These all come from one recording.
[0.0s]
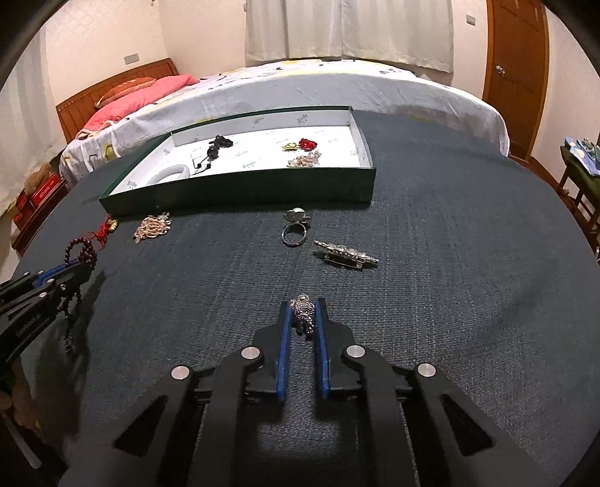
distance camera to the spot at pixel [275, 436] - 86 millimeters.
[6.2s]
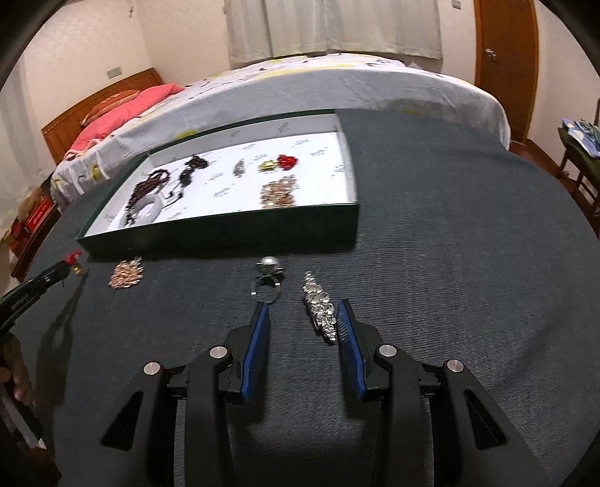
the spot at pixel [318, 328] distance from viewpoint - 124 millimeters.
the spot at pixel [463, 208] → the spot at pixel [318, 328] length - 163 millimeters.
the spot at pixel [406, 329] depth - 116 millimeters.
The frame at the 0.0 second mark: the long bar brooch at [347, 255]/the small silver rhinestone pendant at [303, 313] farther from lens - The long bar brooch.
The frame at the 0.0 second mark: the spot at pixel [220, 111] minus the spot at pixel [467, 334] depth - 407 millimeters.
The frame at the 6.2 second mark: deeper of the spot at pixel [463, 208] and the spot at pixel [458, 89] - The spot at pixel [458, 89].
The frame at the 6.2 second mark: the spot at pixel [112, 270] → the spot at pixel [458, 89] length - 686 millimeters.
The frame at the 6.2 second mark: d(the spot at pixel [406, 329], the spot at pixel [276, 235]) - 104 millimeters.
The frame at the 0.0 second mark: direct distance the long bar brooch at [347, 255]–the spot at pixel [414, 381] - 96 millimeters.
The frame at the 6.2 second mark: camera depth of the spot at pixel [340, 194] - 196 millimeters.
